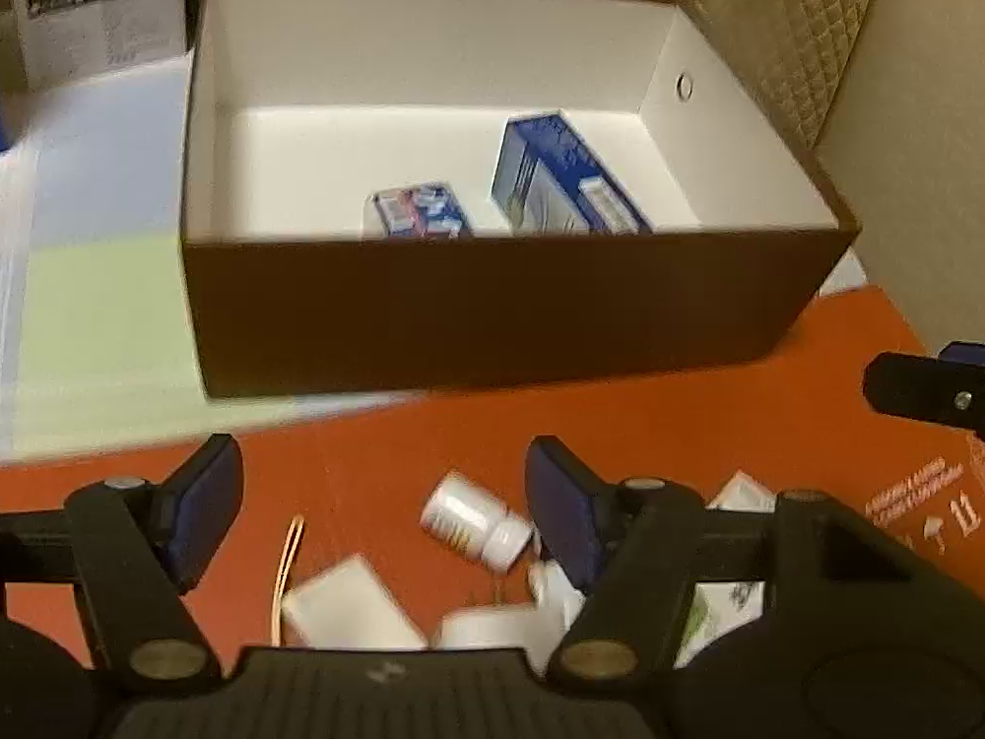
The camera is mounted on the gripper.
Which side of the image, right or left, is nearer to the thin copper-coloured stick seen at (288, 563)?
=> Left
Which way, leftward or rightward in the camera's view, must the small white bottle seen at (472, 518) be slid to knock into the thin copper-coloured stick seen at (288, 563)?
=> Leftward
